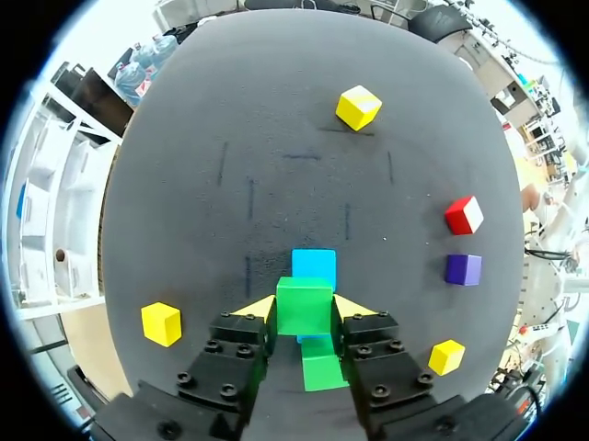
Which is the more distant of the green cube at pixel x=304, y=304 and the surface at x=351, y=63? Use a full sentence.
As for the green cube at pixel x=304, y=304 and the surface at x=351, y=63, the farther away is the surface at x=351, y=63.
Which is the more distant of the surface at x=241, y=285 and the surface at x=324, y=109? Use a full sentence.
As for the surface at x=241, y=285 and the surface at x=324, y=109, the farther away is the surface at x=324, y=109.
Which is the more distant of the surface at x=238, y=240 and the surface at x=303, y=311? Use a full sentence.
As for the surface at x=238, y=240 and the surface at x=303, y=311, the farther away is the surface at x=238, y=240.
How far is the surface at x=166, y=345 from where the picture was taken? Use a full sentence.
The surface at x=166, y=345 is at a depth of 11.4 centimeters.
